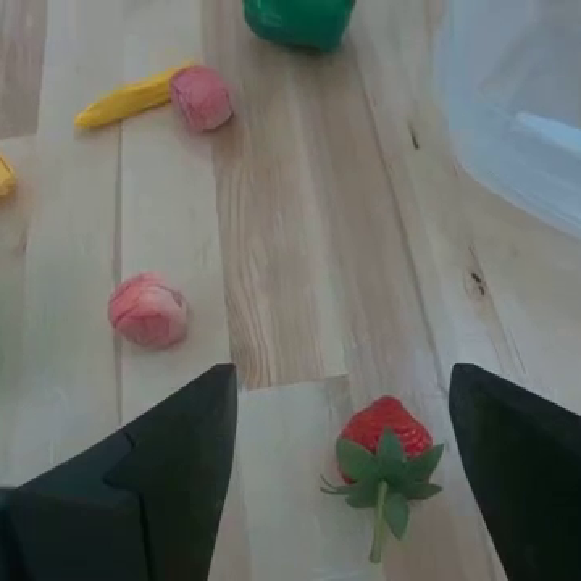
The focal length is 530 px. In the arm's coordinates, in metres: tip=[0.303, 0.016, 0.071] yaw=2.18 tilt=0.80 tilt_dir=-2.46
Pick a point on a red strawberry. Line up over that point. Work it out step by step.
Red strawberry: at (386, 444)
Going straight down, the gripper lands at: (344, 436)
Gap right in the picture: about 0.014 m
Gap up in the picture: about -0.003 m
Picture right, in the arm's axes = (cos(yaw), sin(yaw)) = (cos(2.18), sin(2.18)) = (-0.572, 0.820)
Picture up, in the arm's axes = (-sin(yaw), cos(yaw)) = (-0.820, -0.572)
Move = gap right * picture right + gap up * picture up = 0.014 * (-0.572, 0.820) + (-0.003) * (-0.820, -0.572) = (-0.006, 0.013) m
New position = tip + move = (0.303, 0.016) + (-0.006, 0.013) = (0.297, 0.029) m
Distance to move = sqrt((-0.006)^2 + 0.013^2) = 0.014 m
Lined up already (within 0.02 m)? 0.014 < 0.02, so yes
